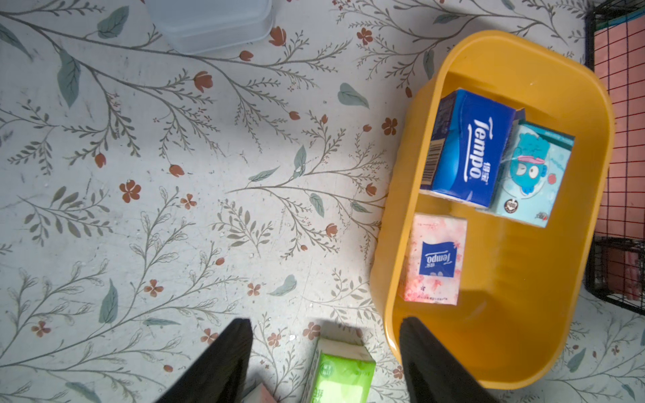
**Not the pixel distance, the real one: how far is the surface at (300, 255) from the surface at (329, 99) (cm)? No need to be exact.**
~14 centimeters

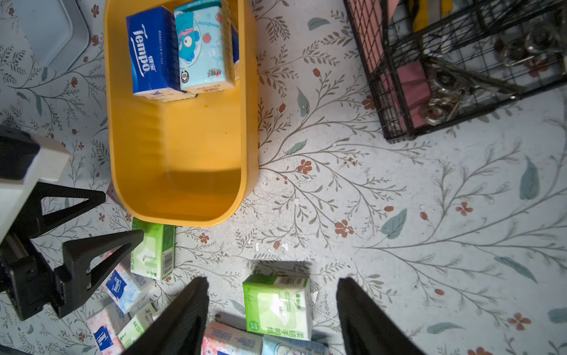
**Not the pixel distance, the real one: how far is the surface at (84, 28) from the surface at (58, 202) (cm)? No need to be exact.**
~27 centimeters

